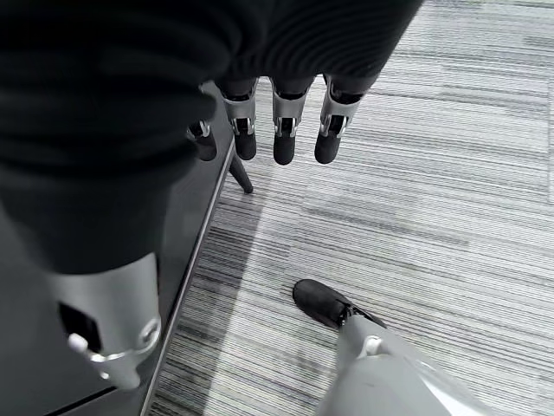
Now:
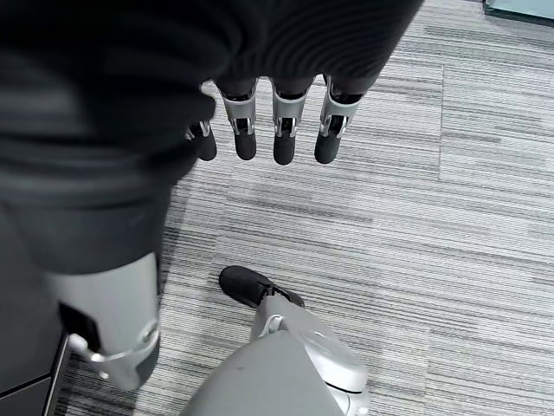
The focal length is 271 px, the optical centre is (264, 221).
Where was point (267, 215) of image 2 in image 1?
[344, 229]
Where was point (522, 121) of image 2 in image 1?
out of view
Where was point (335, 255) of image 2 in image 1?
[423, 278]
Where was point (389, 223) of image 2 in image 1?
[490, 247]
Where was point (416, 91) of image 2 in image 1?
[517, 104]
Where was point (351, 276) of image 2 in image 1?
[443, 305]
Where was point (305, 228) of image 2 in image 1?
[388, 246]
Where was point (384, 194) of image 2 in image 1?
[483, 215]
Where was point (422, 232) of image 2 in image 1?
[530, 261]
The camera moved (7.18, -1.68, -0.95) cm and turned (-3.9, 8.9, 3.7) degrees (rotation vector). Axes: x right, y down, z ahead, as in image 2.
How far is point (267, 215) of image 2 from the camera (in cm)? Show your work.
Same point in image 1: (344, 229)
Lens distortion: small
With the camera's turn undone = (344, 229) rotated by (3.9, -8.9, -3.7) degrees = (300, 207)
Parallax in x = 300 - 267 = 33 px
Pixels from centre = 300 - 264 = 36 px
Depth = (focal length × move right - pixels from centre × move ahead) / parallax = (271 × 7.18 - 36 × (-0.95)) / 33 = (1945.78 - (-34.2)) / 33 = 1979.98 / 33 = 60.0 cm
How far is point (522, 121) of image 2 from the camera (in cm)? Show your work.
Same point in image 1: out of view, so can't triangulate
Estimated depth ≈ 61.8 cm
